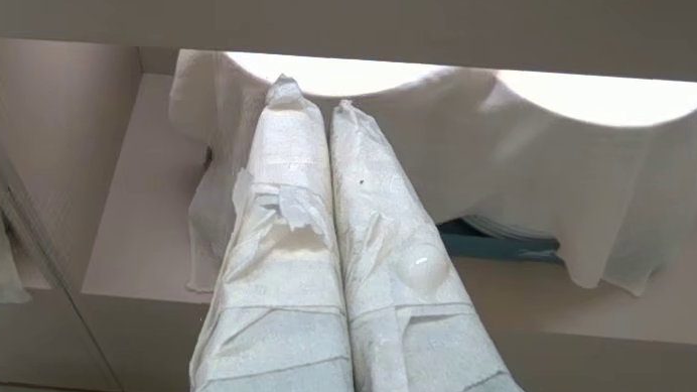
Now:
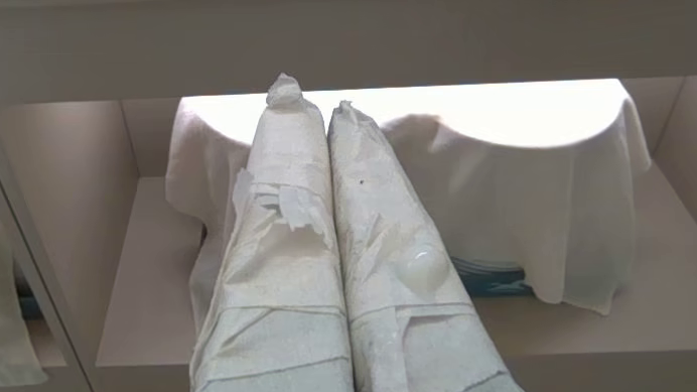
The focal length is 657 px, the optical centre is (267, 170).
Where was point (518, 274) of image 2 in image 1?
[551, 244]
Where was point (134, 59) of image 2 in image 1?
[129, 3]
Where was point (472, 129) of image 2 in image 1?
[536, 92]
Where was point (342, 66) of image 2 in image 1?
[399, 38]
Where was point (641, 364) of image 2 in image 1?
[664, 351]
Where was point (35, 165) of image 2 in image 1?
[12, 92]
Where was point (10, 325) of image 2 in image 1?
out of view
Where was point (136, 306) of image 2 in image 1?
[129, 229]
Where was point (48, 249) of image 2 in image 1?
[28, 184]
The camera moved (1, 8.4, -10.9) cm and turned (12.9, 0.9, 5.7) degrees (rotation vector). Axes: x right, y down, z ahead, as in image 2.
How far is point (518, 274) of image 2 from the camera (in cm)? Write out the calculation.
In image 1: (551, 244)
Lens distortion: small
Without the rotation = (551, 244) rotated by (-12.9, -0.9, -5.7) degrees = (566, 369)
Disparity in y = 369 - 274 = 95 px
Pixels from centre = 369 - 170 = 199 px
Depth = (focal length × move down - pixels from centre × move ahead) / disparity = (657 × 8.4 - 199 × (-10.9)) / 95 = (5518.8 - (-2169.1)) / 95 = 7687.9 / 95 = 80.9 cm
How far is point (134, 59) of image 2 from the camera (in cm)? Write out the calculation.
In image 1: (129, 3)
Lens distortion: small
Without the rotation = (129, 3) rotated by (-12.9, -0.9, -5.7) degrees = (114, 168)
Disparity in y = 168 - 59 = 109 px
Pixels from centre = 168 - 170 = -2 px
Depth = (focal length × move down - pixels from centre × move ahead) / disparity = (657 × 8.4 - (-2) × (-10.9)) / 109 = (5518.8 - 21.8) / 109 = 5497 / 109 = 50.4 cm
